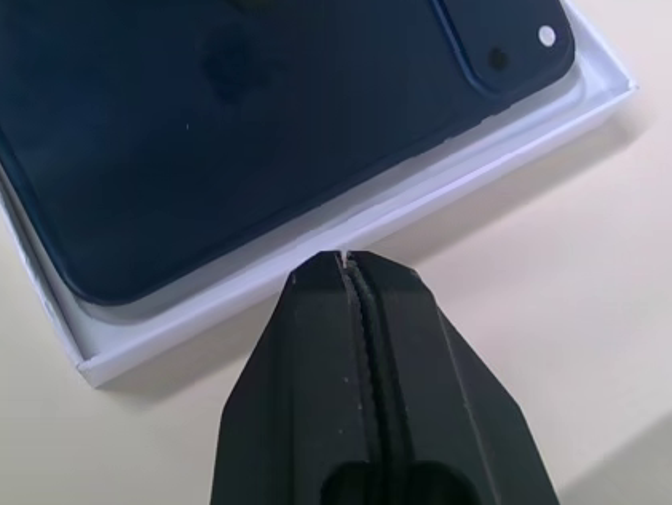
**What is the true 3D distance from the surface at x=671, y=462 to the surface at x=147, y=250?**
0.137 metres

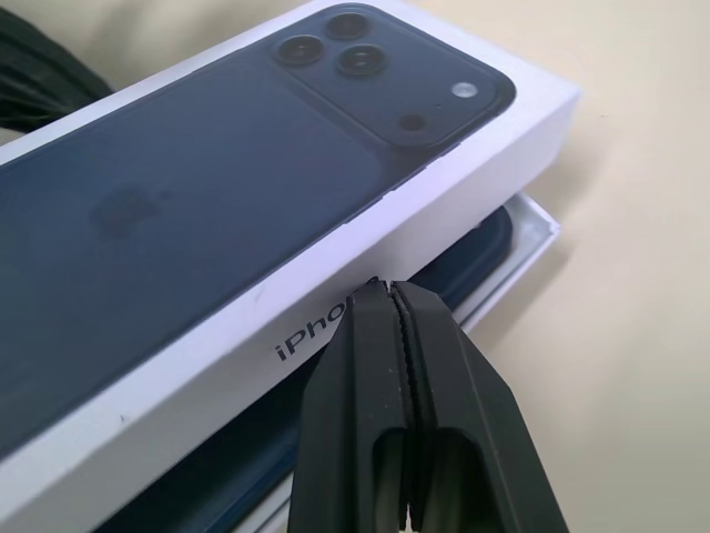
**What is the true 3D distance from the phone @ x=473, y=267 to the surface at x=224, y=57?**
0.095 metres

